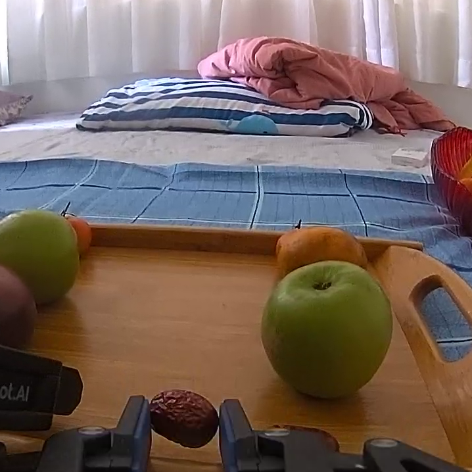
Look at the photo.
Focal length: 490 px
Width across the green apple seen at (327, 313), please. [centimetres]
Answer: 5.7 centimetres
